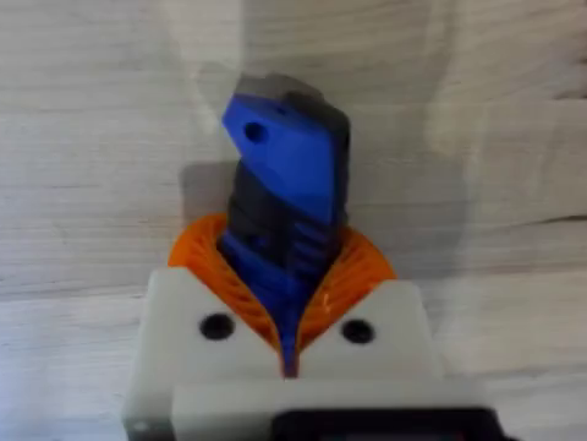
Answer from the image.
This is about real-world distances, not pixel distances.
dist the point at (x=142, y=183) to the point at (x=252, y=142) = 2.0 in
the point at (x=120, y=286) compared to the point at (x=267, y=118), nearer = the point at (x=267, y=118)
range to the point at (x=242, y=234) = 7.2 in
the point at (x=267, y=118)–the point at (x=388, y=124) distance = 2.0 in
